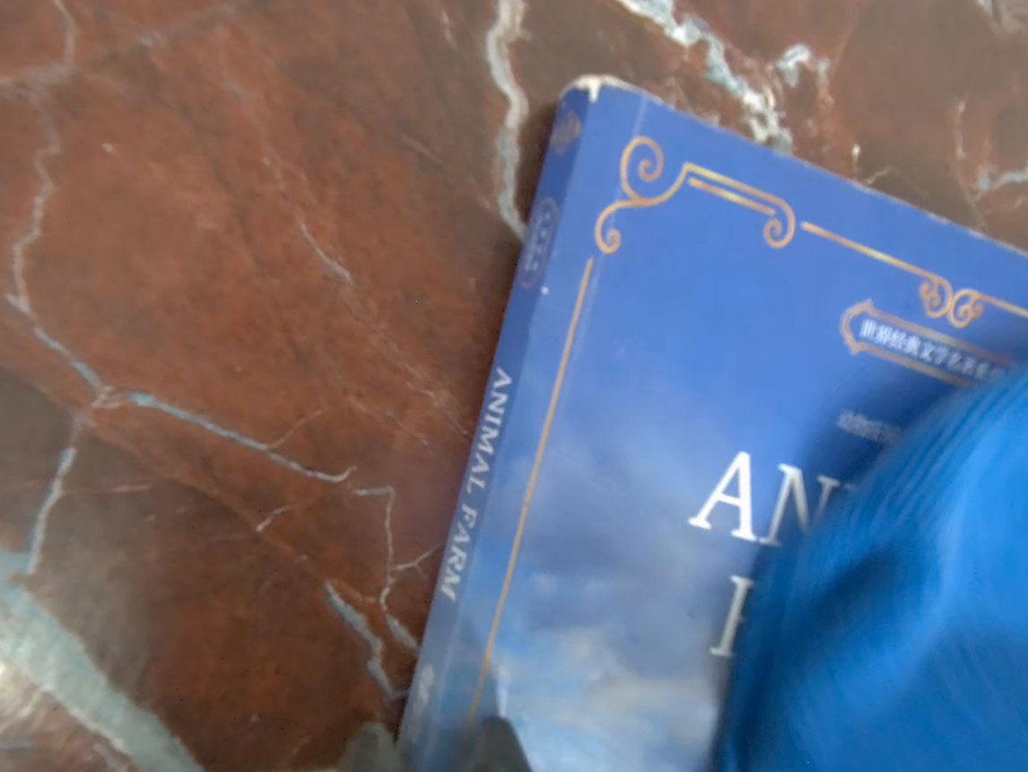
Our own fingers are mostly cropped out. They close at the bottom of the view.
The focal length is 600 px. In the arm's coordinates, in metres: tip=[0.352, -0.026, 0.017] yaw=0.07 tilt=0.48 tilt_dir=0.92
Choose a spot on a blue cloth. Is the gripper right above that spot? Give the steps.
Blue cloth: at (976, 668)
Spot straight below the gripper: (431, 743)
Offset right in the picture ≈ 0.100 m
Offset up in the picture ≈ 0.003 m
Picture right, in the arm's axes = (cos(yaw), sin(yaw)) = (cos(0.07), sin(0.07)) = (0.998, 0.070)
Picture up, in the arm's axes = (-sin(yaw), cos(yaw)) = (-0.070, 0.998)
Move = offset right × picture right + offset up × picture up = 0.100 × (0.998, 0.070) + 0.003 × (-0.070, 0.998) = (0.100, 0.010) m
Goal = tip + move = (0.352, -0.026) + (0.100, 0.010) = (0.452, -0.016) m
Distance to move = √(0.100² + 0.010²) = 0.100 m
Lined up (within 0.02 m)? 0.100 ≥ 0.02, so no
